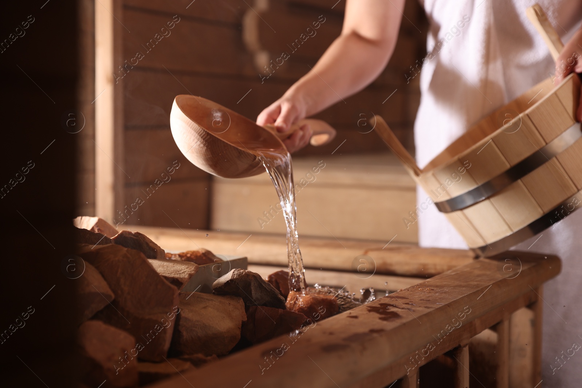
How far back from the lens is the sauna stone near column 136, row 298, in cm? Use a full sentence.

The distance between the lens and the sauna stone near column 136, row 298 is 125.4 centimeters.

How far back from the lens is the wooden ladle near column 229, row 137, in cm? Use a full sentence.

The distance between the lens and the wooden ladle near column 229, row 137 is 161.1 centimeters.

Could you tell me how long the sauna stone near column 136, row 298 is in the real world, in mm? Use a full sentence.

The longest visible dimension of the sauna stone near column 136, row 298 is 170 millimeters.

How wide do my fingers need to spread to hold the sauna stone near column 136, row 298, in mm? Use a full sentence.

To fit around the sauna stone near column 136, row 298, the fingers should spread 109 millimeters.

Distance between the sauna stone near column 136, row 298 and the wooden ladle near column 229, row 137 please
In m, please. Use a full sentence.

In the real scene, the sauna stone near column 136, row 298 and the wooden ladle near column 229, row 137 are separated by 0.445 meters, point to point.

